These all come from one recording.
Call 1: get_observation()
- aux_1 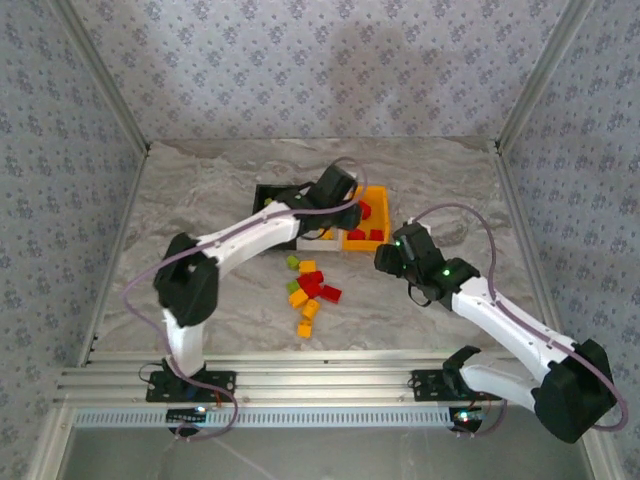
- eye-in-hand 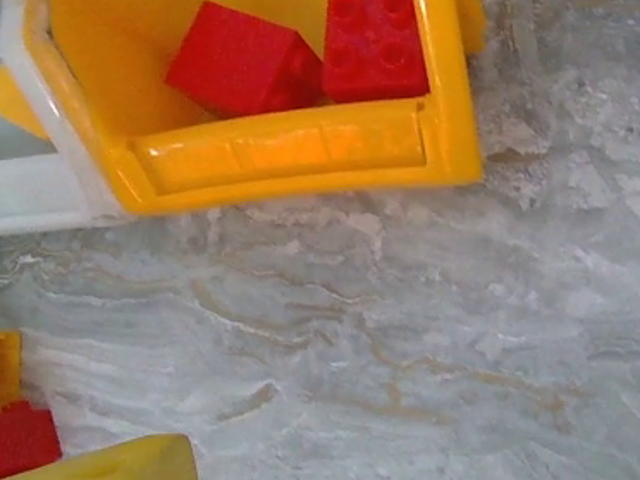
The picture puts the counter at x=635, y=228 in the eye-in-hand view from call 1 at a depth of 0.198 metres.
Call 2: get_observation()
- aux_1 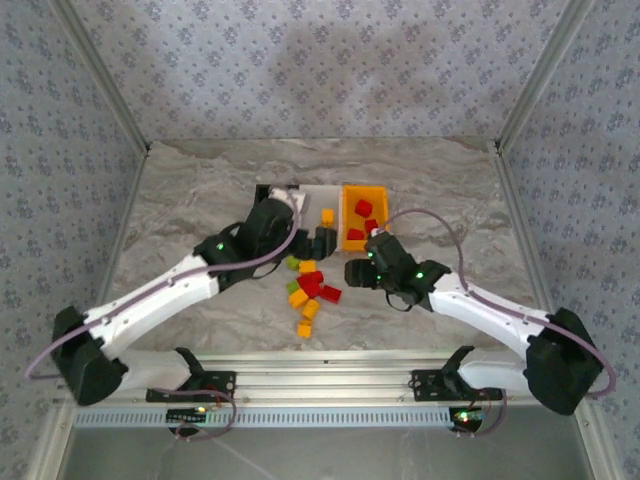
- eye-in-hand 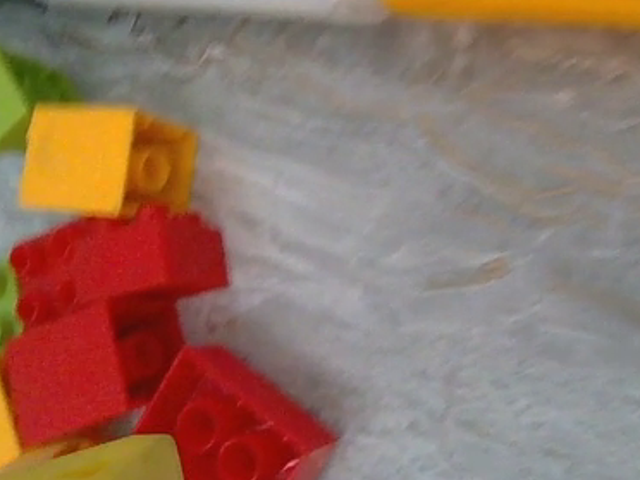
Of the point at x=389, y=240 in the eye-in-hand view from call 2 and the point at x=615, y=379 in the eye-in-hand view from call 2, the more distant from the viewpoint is the point at x=389, y=240 in the eye-in-hand view from call 2.
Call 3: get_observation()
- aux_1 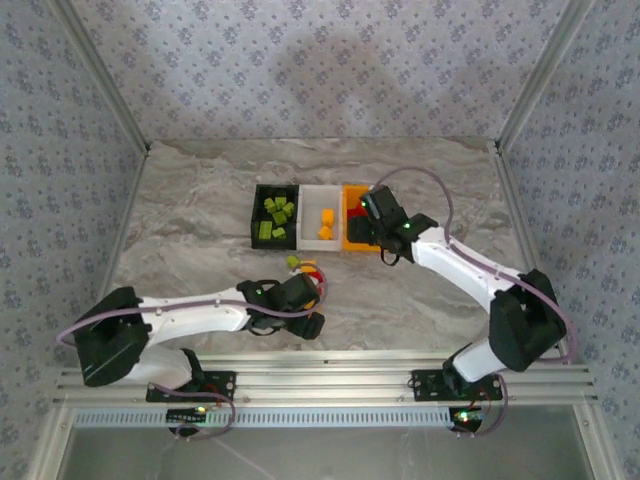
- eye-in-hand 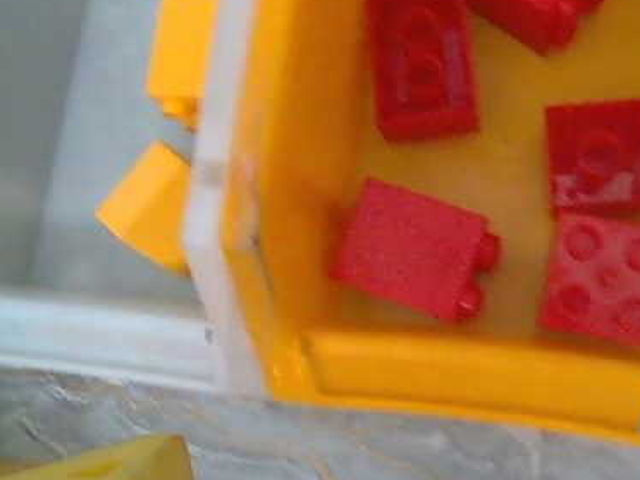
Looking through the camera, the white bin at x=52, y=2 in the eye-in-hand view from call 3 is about 0.260 metres away.
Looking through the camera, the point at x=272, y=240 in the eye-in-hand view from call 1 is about 0.247 metres away.
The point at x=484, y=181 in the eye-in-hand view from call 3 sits 0.218 metres from the camera.
